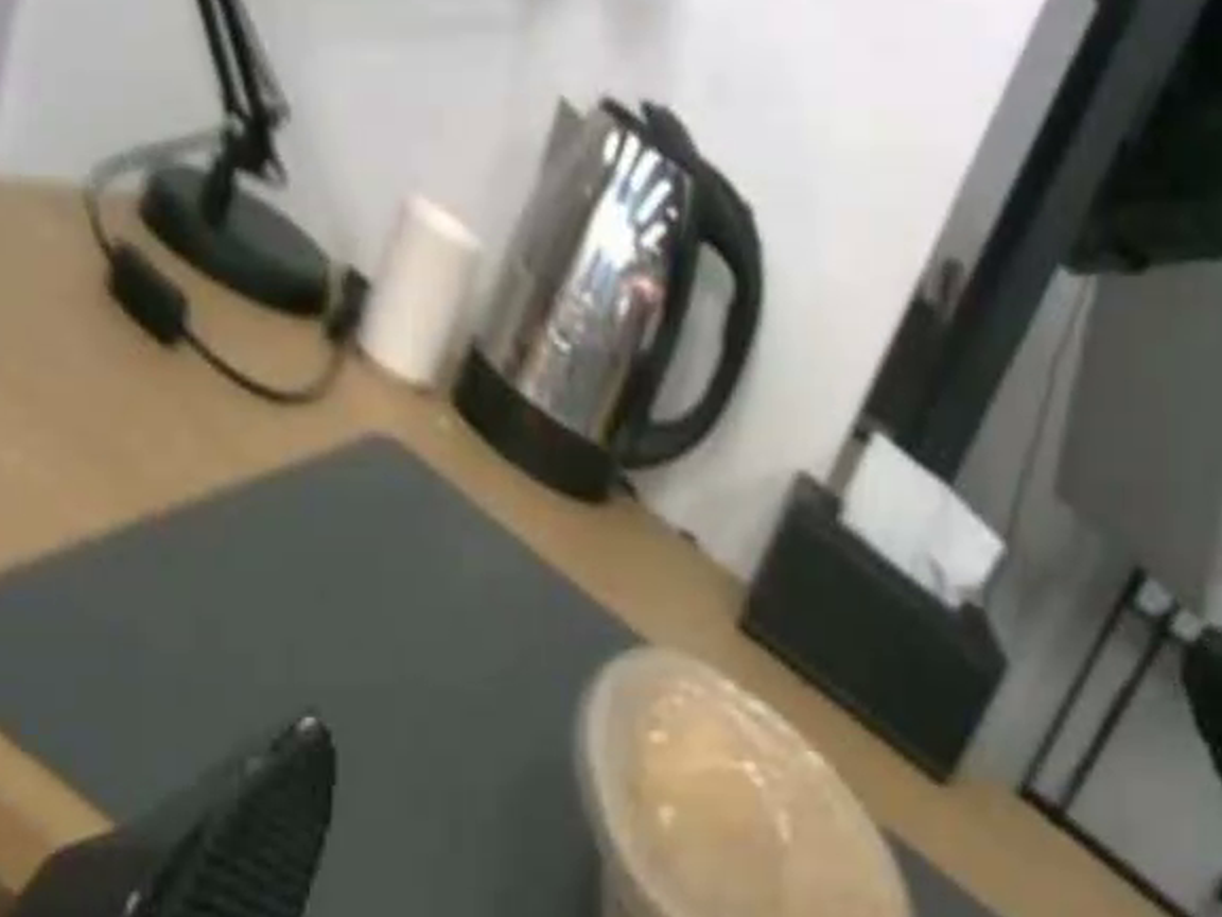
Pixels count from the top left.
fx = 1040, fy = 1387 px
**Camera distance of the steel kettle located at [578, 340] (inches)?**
The depth is 30.9 in.

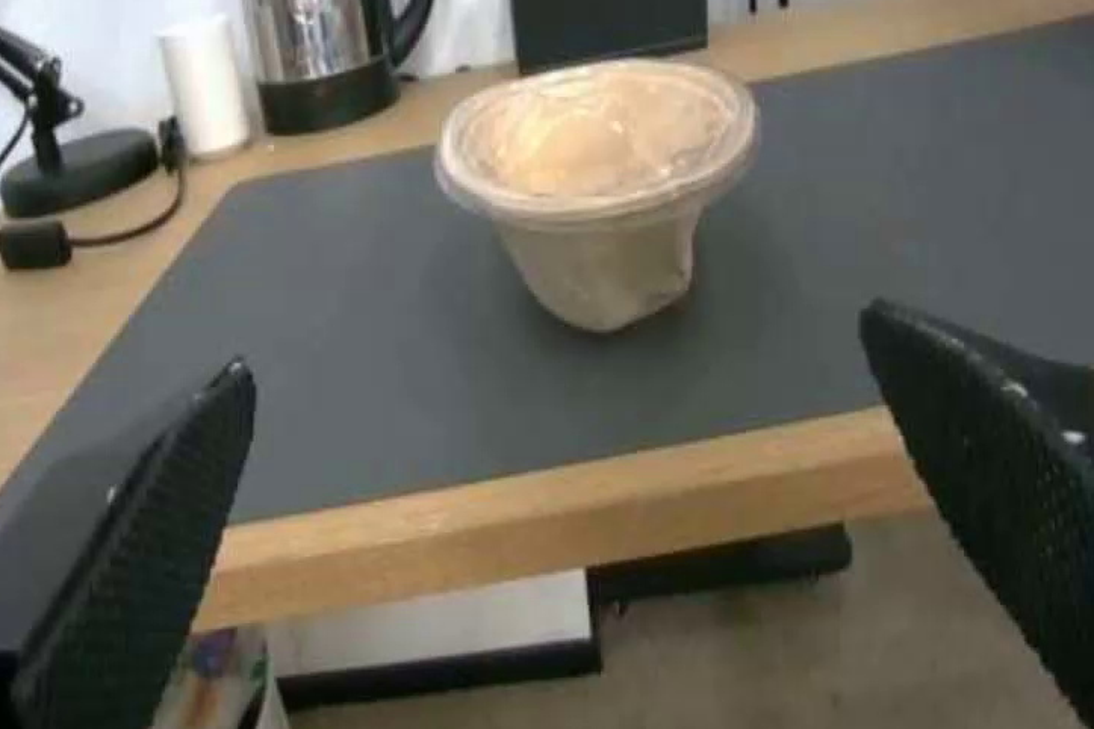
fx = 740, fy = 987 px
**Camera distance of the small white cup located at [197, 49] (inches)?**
The depth is 27.0 in.

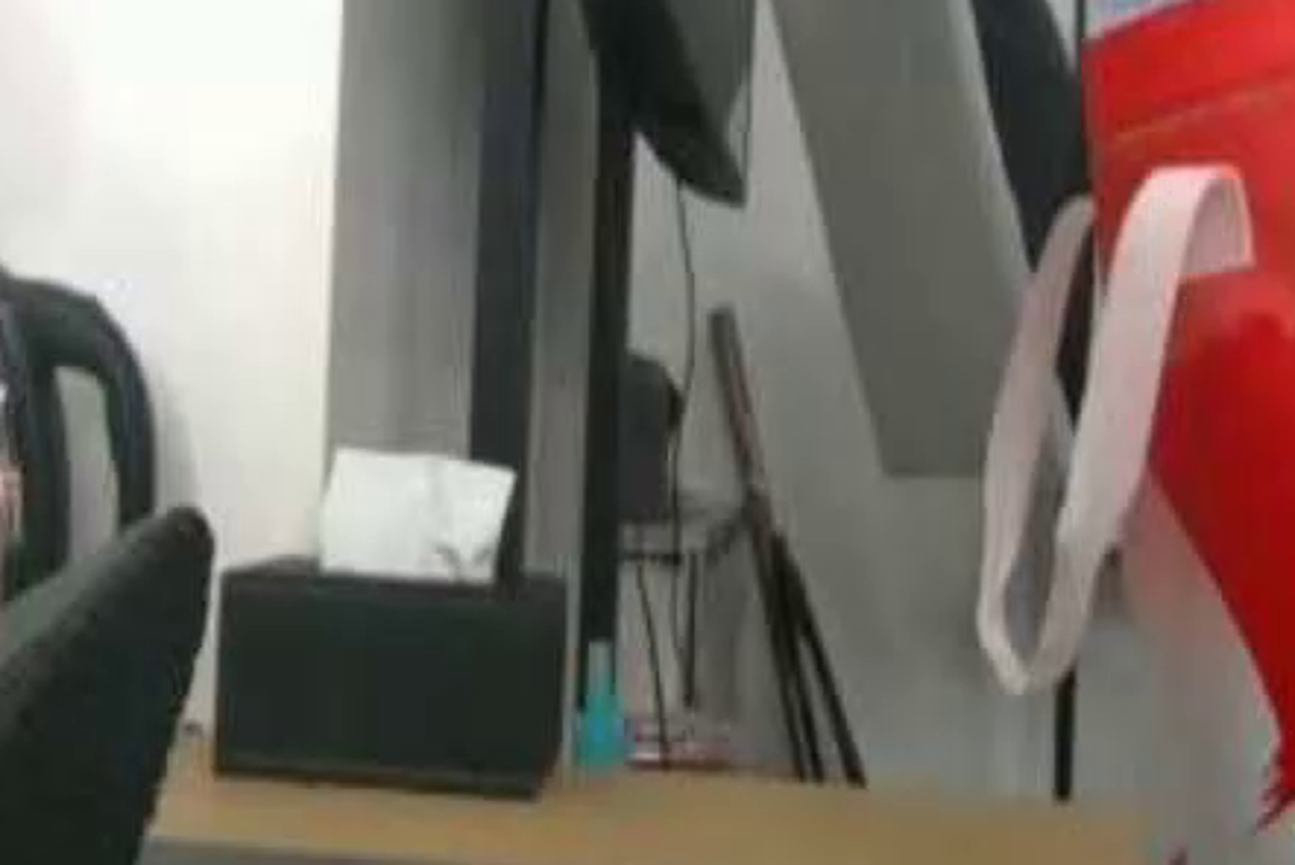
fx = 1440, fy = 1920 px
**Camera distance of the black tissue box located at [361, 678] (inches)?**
The depth is 34.0 in.

